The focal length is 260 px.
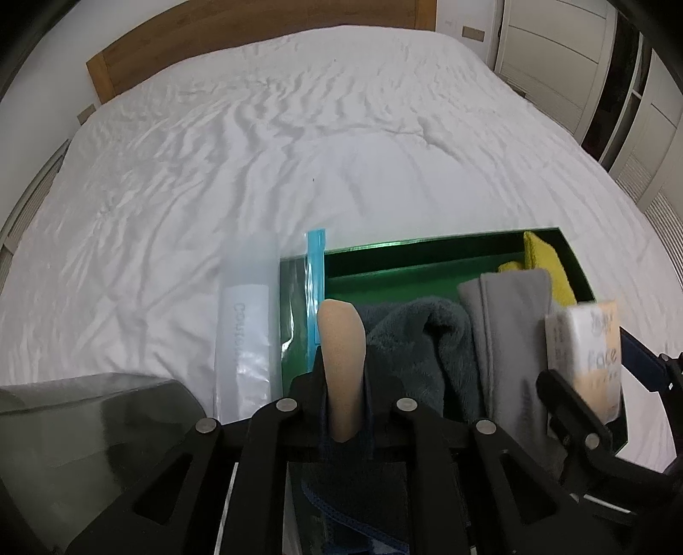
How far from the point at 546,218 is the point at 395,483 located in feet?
1.01

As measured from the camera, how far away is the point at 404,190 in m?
0.25

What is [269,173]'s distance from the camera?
0.27 m

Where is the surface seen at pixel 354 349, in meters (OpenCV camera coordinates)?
(0.005, 0.022, 0.099)

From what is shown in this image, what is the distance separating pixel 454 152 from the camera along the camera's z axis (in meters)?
0.29

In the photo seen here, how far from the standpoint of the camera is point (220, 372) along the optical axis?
0.462 ft

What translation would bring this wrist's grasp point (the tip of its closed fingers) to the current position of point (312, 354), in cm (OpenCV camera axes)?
(-1.9, 0.6, 3.5)

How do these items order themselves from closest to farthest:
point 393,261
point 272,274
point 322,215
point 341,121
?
1. point 272,274
2. point 393,261
3. point 322,215
4. point 341,121

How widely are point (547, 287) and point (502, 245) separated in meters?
0.08

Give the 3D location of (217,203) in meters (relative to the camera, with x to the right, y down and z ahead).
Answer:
(-0.135, -0.096, 0.254)

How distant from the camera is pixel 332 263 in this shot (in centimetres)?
19.8

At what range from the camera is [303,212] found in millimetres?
240

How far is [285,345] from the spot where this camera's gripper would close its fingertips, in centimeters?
4.9

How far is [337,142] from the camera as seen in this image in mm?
304

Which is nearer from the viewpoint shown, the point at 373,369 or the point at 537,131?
the point at 373,369

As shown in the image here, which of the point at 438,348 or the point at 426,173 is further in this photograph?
the point at 426,173

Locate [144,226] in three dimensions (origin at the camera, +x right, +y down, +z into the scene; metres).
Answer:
(-0.237, -0.078, 0.246)

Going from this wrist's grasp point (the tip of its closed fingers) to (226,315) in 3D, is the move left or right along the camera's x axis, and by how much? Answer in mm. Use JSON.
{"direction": "left", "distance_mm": 74}

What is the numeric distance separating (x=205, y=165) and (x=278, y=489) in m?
0.38

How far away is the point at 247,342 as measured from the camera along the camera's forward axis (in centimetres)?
14.9

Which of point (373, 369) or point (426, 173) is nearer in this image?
point (373, 369)

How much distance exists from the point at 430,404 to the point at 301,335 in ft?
0.30

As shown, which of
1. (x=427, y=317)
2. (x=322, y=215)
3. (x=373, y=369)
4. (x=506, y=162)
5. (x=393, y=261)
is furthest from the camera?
(x=506, y=162)

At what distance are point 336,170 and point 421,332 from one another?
21.0cm

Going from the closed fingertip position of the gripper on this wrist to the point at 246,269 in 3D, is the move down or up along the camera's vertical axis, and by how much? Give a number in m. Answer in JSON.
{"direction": "up", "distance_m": 0.050}

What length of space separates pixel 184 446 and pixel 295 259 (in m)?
0.15

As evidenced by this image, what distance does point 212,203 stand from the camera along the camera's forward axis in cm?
25.5
